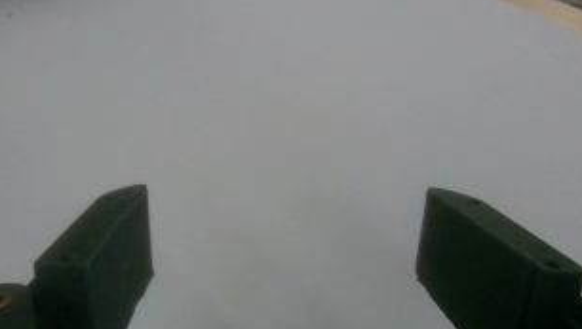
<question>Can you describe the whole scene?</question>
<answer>Two dark gripper fingers stick up from the lower left and lower right, with an open gap between them. Behind them is a plain, pale grey-white surface with nothing resting between the fingers. A bit of a light wood-coloured strip shows in the top right corner.</answer>
<question>Where along the depth axis is the spot at column 345, row 154, counting from the camera (millimeters)?</question>
<answer>roughly 239 millimetres</answer>
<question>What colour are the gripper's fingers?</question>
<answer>The gripper's fingers are black.</answer>
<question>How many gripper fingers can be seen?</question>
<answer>Two gripper fingers can be seen.</answer>
<question>In terms of distance from the camera, does the spot at column 145, row 120 exceed the bare white tabletop at column 272, row 78? (Y/N)</question>
<answer>N</answer>
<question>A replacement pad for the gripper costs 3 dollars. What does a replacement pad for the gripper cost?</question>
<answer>3 dollars</answer>
